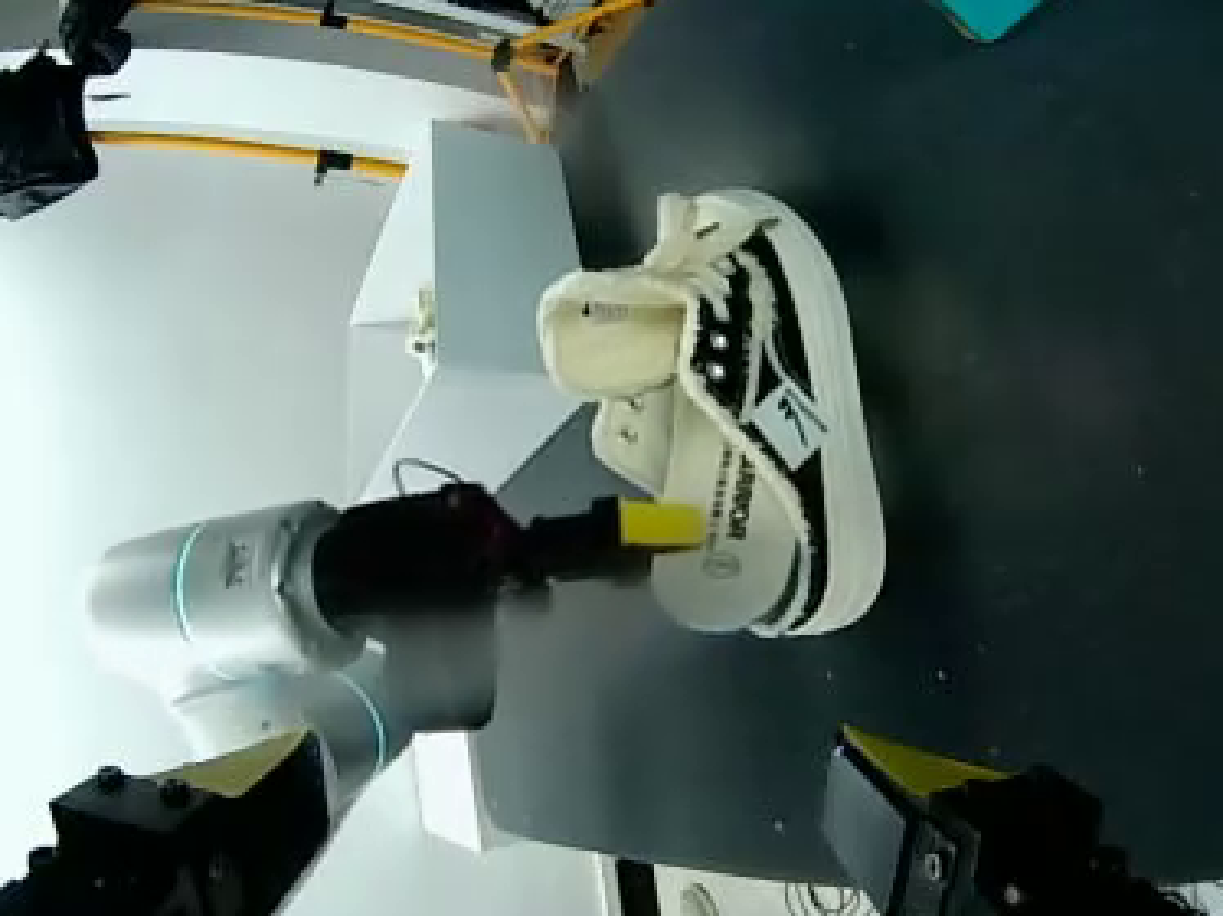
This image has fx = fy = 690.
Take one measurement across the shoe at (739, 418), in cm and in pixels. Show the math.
True size ≈ 13.3 cm
Edge pixels: (619, 477), (854, 363)
Apparent size = √((854 - 619)² + (477 - 363)²) = 261 px
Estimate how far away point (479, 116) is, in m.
2.13
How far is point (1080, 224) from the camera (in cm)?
21.3
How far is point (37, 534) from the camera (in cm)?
128.3
